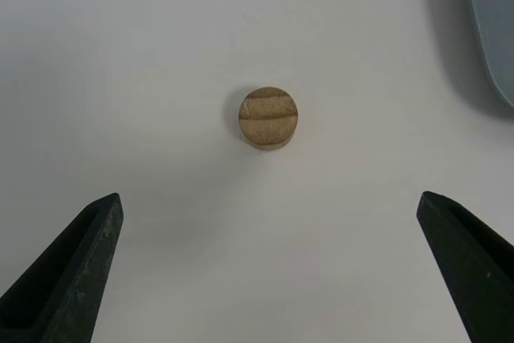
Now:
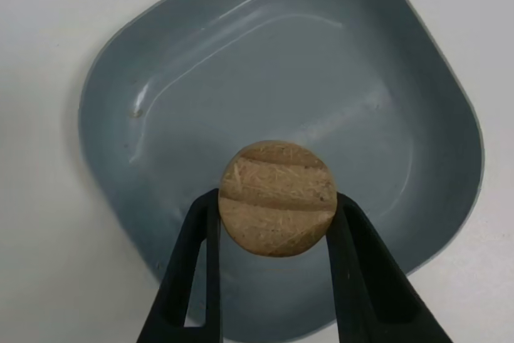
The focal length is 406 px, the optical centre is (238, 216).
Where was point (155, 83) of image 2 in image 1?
out of view
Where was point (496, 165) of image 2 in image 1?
out of view
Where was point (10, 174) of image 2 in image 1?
out of view
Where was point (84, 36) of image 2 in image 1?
out of view
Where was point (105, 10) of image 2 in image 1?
out of view
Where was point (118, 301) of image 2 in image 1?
[412, 84]
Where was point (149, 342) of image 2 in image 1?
on the gripper
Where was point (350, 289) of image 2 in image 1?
on the gripper
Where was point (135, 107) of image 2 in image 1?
out of view
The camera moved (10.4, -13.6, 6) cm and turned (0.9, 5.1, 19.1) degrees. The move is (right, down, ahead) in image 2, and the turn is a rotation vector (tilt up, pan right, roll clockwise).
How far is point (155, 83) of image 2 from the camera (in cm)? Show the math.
Match in image 1: out of view, so can't triangulate
Estimated depth ≈ 17.8 cm
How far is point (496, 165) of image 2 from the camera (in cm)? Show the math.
Match in image 1: out of view, so can't triangulate
Estimated depth ≈ 17.8 cm
